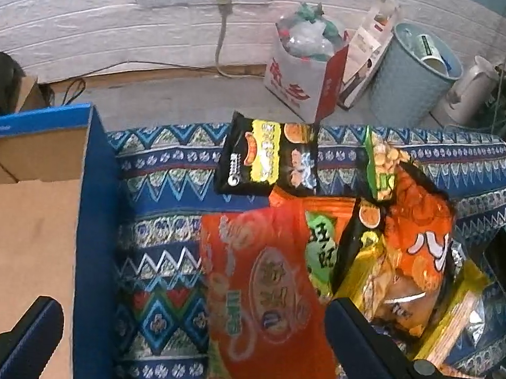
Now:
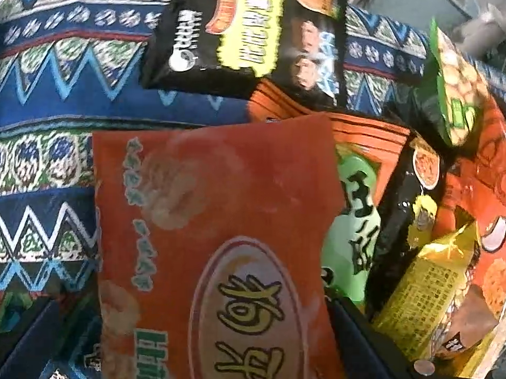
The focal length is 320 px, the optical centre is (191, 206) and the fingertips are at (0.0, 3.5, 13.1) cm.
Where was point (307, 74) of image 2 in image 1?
[296, 179]
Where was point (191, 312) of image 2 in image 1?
[250, 279]
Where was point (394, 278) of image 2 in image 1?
[347, 271]
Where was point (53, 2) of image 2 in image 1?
[162, 146]
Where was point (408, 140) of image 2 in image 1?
[356, 203]
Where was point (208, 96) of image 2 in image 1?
[247, 196]
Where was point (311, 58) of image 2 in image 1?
[297, 169]
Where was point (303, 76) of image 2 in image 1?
[294, 180]
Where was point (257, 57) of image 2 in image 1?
[269, 174]
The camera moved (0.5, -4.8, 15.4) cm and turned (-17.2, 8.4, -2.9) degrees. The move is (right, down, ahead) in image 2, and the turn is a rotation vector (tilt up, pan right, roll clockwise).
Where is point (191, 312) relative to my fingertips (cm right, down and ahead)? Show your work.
In image 1: (250, 279)
Lens distortion: small
Corrected for the turn = (250, 279) rotated by (17.2, -8.4, 2.9) degrees = (200, 183)
Shift in y = 183 - 312 = -129 px
Pixels from centre = 183 - 206 = -23 px
Depth = (focal length × move down - pixels from centre × move ahead) / shift = (320 × (-4.8) - (-23) × 15.4) / (-129) = (-1536 - (-354.2)) / (-129) = -1181.8 / (-129) = 9.2 cm
Right of the camera = (x - centre x) × depth / focal length = (191 - 191) × 9.2 / 320 = 0.0 cm
Down from the camera = (y - centre y) × depth / focal length = (312 - 206) × 9.2 / 320 = 3.0 cm
From the fingertips = (right, down, depth) - fingertips = (0.0, 3.0, 9.2) - (0.0, 3.5, 13.1) = (0.0, -0.5, -3.9) cm
Is that point where the fingertips would close? maybe
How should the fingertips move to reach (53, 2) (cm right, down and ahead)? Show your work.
In image 1: (162, 146)
Lens distortion: too large to triangulate
Depth by eye ≈ 13.7 cm
Right of the camera ≈ -7.6 cm
Down from the camera ≈ -11.2 cm
From the fingertips = (right, down, depth) - fingertips = (-7.6, -11.2, 13.7) - (0.0, 3.5, 13.1) = (-7.6, -14.7, 0.6) cm
Is that point where the fingertips would close? no
